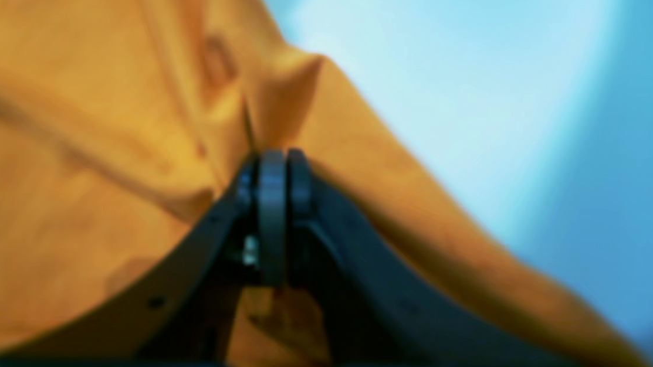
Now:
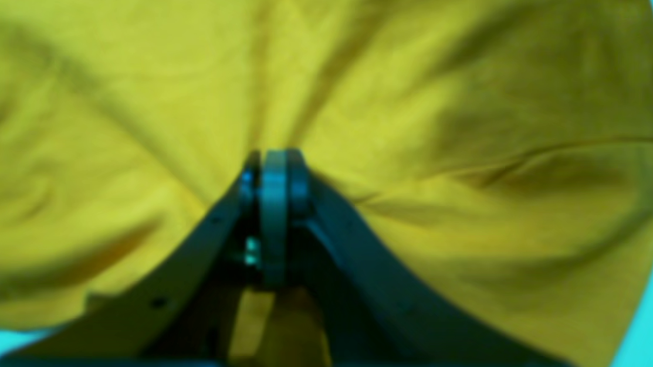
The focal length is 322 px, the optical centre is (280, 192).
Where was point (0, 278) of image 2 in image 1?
out of view
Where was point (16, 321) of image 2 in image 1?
out of view
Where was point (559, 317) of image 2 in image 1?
out of view
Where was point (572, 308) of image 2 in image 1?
out of view
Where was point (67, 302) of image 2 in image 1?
out of view
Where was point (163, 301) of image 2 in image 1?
on the gripper
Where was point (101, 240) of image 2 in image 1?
out of view
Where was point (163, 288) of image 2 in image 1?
on the gripper
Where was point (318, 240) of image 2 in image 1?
on the gripper
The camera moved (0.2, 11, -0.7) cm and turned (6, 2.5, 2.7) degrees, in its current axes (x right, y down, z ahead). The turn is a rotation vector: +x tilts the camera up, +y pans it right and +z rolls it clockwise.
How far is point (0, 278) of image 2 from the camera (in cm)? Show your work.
Match in image 1: out of view, so can't triangulate
Depth by eye ~ 12.9 cm
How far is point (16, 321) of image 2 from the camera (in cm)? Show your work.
Match in image 1: out of view, so can't triangulate
Depth by eye ~ 12.9 cm
